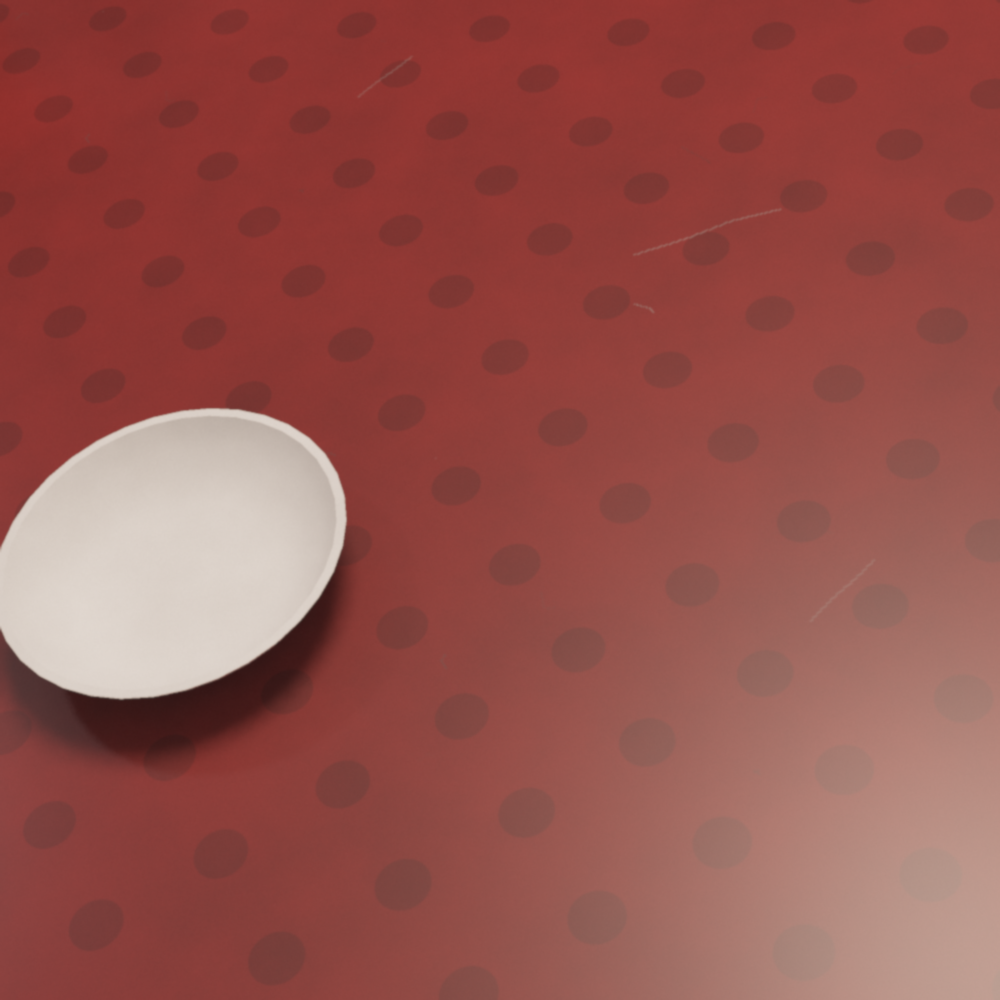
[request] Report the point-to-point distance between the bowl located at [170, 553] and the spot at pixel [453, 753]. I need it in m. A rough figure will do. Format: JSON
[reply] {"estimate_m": 0.13}
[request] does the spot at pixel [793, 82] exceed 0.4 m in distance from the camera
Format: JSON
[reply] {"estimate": true}
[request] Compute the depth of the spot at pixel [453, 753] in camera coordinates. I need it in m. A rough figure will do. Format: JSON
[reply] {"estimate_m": 0.62}
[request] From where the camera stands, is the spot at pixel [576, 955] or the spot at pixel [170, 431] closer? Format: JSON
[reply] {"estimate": "spot at pixel [576, 955]"}
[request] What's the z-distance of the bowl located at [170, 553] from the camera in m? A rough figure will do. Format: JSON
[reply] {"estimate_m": 0.68}
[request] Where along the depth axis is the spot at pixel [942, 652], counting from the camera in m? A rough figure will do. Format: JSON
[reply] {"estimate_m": 0.61}
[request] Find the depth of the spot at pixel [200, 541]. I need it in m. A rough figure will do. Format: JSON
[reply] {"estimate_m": 0.68}
